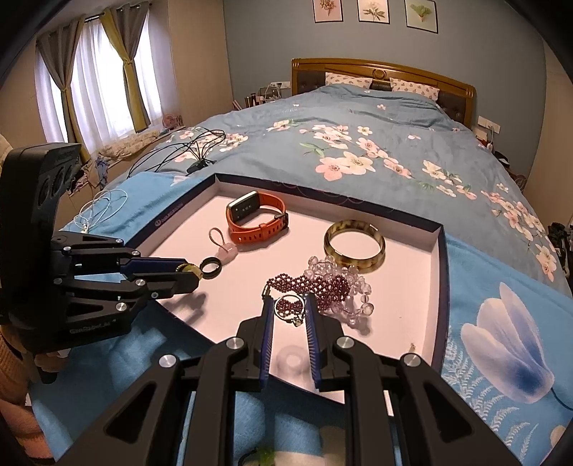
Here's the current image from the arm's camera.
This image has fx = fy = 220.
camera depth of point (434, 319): 13.8 centimetres
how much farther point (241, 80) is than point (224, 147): 136.9 centimetres
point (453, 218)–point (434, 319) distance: 33.7 centimetres
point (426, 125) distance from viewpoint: 106.5 centimetres
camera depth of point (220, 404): 4.9 centimetres
